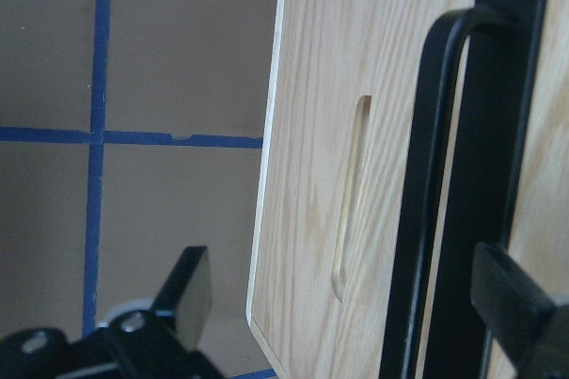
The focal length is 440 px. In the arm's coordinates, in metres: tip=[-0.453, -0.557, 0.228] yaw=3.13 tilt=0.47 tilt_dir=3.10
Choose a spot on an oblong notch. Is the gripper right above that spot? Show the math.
Oblong notch: pixel (348, 200)
Going straight down, the gripper lands at: (200, 144)
Error right in the image ≈ 0.055 m
Error up in the image ≈ -0.013 m
Image right, in the arm's axes = (cos(yaw), sin(yaw)) = (cos(3.13), sin(3.13)) = (-1.000, 0.012)
Image up, in the arm's axes = (-sin(yaw), cos(yaw)) = (-0.012, -1.000)
Move = error right × image right + error up × image up = 0.055 × (-1.000, 0.012) + (-0.013) × (-0.012, -1.000) = (-0.055, 0.014) m
Target = tip + move = (-0.453, -0.557) + (-0.055, 0.014) = (-0.508, -0.543) m
Distance to move = √((-0.055)² + 0.014²) = 0.057 m
Lined up (within 0.02 m)? 0.057 ≥ 0.02, so no
